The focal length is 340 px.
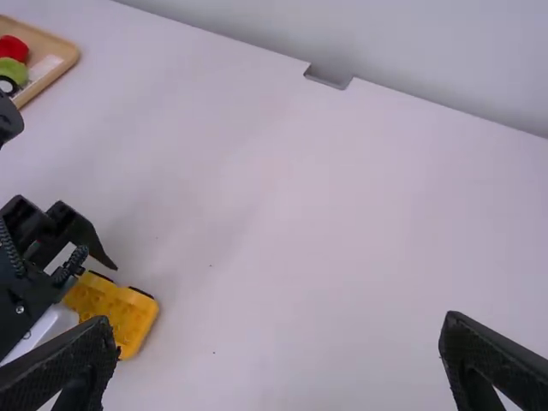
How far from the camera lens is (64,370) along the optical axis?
0.243 ft

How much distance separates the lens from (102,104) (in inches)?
18.54

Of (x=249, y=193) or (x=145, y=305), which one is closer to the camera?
(x=145, y=305)

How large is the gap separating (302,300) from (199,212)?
148mm

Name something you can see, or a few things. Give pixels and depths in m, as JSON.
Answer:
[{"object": "table", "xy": [326, 223], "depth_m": 0.358}, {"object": "tray", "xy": [66, 62], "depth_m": 0.501}]

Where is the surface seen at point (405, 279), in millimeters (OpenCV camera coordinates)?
(126, 68, 324)

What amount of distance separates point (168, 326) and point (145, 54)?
1.369 feet

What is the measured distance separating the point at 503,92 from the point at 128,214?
1.537ft

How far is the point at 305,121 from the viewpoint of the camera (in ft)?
1.409

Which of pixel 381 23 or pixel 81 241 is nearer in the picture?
pixel 81 241

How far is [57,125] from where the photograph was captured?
456 millimetres

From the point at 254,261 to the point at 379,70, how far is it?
321mm

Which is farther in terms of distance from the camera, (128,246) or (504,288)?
(128,246)

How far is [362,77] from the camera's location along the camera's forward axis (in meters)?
0.486

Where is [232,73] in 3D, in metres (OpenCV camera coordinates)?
(-0.061, -0.196, 0.482)

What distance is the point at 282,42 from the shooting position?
50.9cm

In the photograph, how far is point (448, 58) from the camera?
1.333 feet

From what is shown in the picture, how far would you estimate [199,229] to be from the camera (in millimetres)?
365
